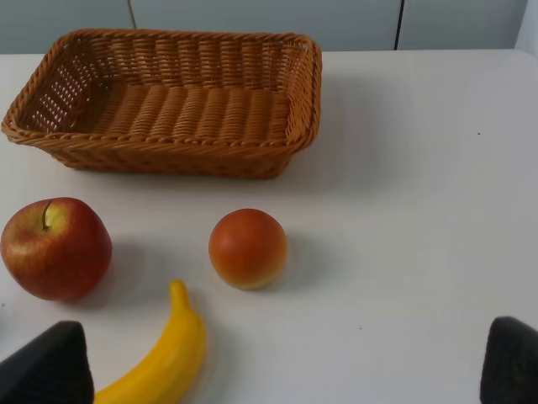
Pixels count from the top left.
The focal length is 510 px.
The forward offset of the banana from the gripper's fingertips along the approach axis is 19.0 centimetres.
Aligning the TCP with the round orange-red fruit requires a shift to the left.
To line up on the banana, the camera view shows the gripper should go down.
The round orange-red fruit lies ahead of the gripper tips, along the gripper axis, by 25.9 centimetres.
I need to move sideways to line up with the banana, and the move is 7.0 centimetres left.
